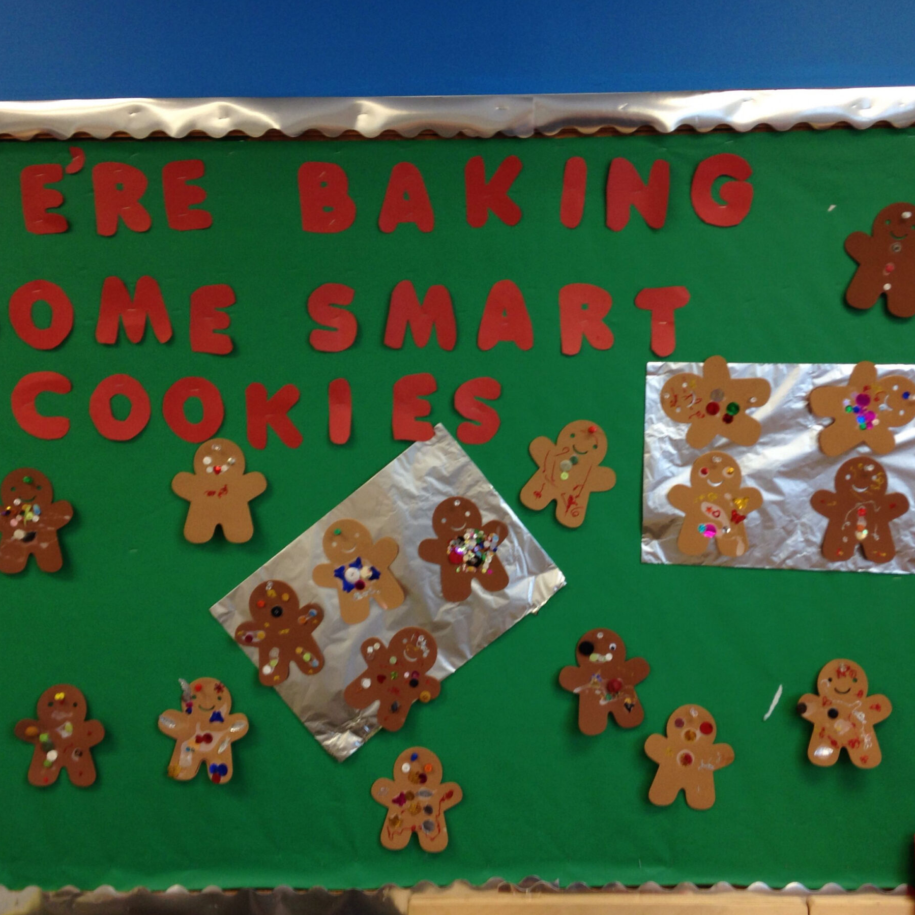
The width across the tan gingerbread man at (x=715, y=404) works out to 0.13 m.
Along the camera's viewing axis, the tan gingerbread man at (x=715, y=404) is 1.25 m out.
